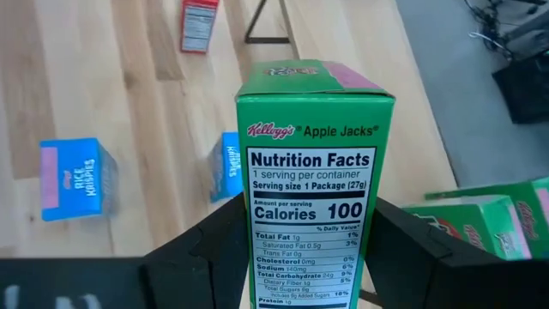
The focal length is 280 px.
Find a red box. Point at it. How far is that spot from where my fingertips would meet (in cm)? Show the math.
Where the fingertips would meet: at (305, 203), depth ≈ 10.9 cm
Red box: at (195, 41), depth ≈ 41.5 cm
Ahead = object depth - fingertip depth = 41.5 - 10.9 = 30.6 cm
Right of the fingertips ≈ -13.5 cm
Down from the fingertips ≈ -19.0 cm
Total distance = √(ahead² + right² + down²) = √(30.6² + (-13.5)² + (-19.0)²) = 38.5 cm
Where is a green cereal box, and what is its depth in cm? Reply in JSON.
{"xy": [477, 219], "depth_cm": 22.4}
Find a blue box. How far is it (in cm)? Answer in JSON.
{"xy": [226, 154], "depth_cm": 30.5}
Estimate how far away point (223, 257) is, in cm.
6.7
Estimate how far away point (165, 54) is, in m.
0.429
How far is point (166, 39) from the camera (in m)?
0.435
